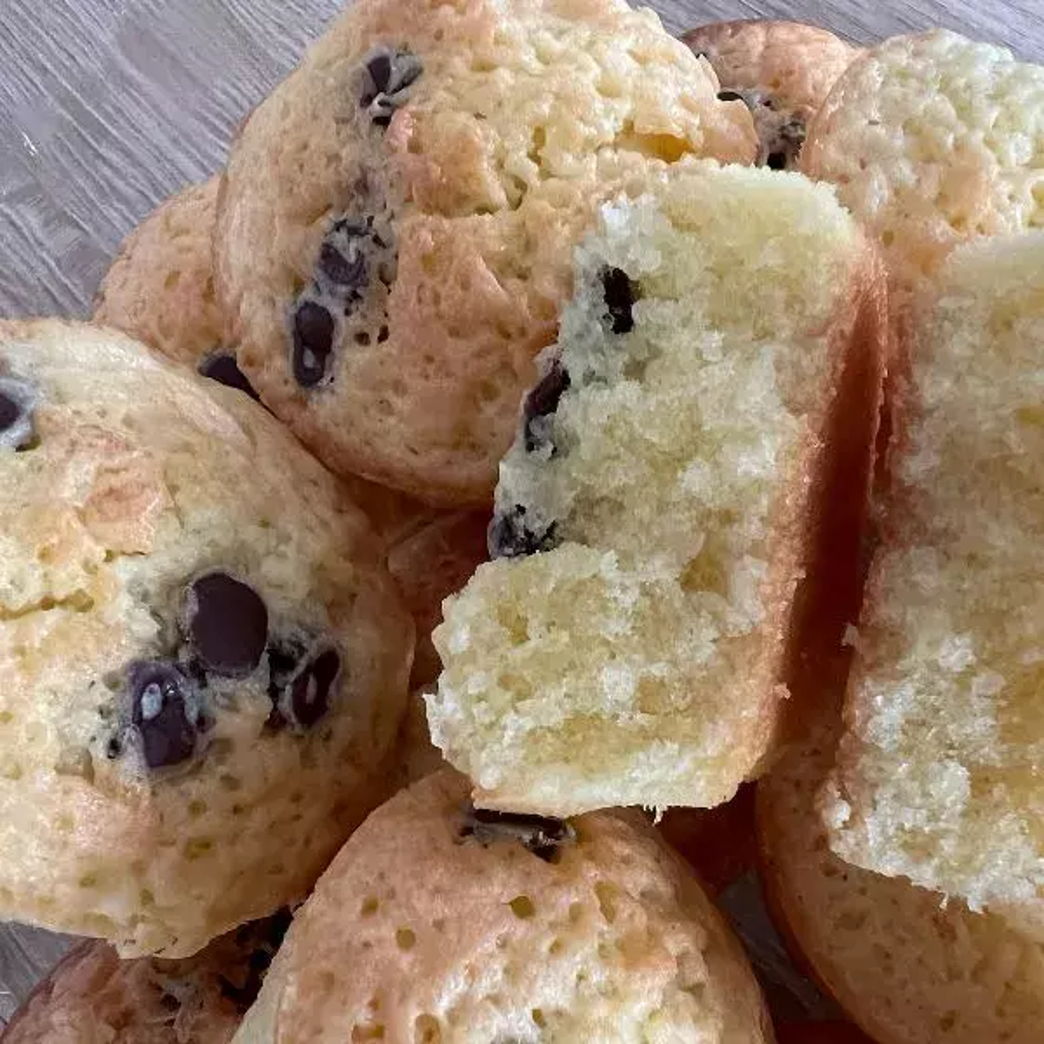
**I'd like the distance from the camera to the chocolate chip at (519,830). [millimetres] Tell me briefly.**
Maybe 167 mm.

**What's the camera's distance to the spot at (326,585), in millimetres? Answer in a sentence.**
I'd say 181 mm.

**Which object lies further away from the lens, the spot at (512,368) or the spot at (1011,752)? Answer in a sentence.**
I'd go with the spot at (512,368).

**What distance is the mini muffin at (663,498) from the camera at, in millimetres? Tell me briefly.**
About 158 mm.

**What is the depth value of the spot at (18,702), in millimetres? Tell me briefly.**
Estimated at 165 mm.

